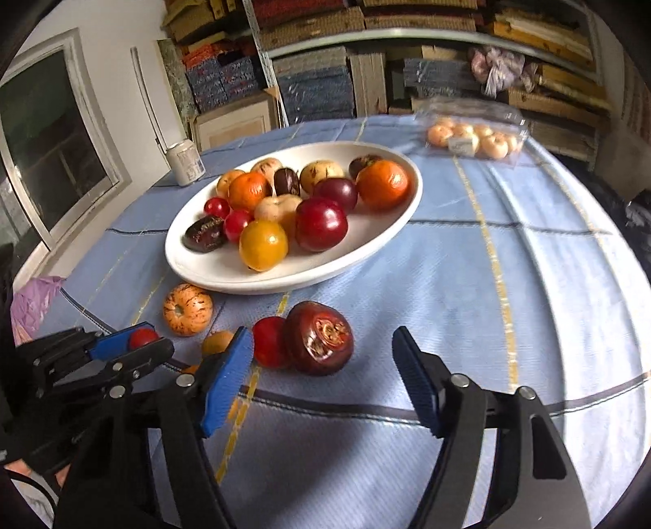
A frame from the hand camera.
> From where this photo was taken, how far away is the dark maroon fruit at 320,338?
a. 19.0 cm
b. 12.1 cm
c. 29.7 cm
b. 12.1 cm
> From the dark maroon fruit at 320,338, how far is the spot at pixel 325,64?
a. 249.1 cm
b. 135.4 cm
b. 135.4 cm
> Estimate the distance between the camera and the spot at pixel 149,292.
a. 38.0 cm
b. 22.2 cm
b. 22.2 cm
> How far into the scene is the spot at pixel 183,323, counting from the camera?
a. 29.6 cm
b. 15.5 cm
b. 15.5 cm
